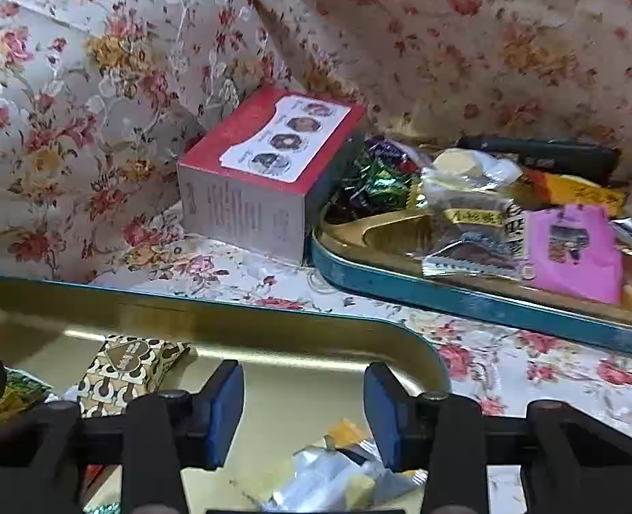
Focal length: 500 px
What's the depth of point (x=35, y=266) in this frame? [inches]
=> 12.7
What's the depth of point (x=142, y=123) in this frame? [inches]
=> 13.8
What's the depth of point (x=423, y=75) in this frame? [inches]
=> 17.6
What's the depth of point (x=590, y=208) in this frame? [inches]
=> 12.3
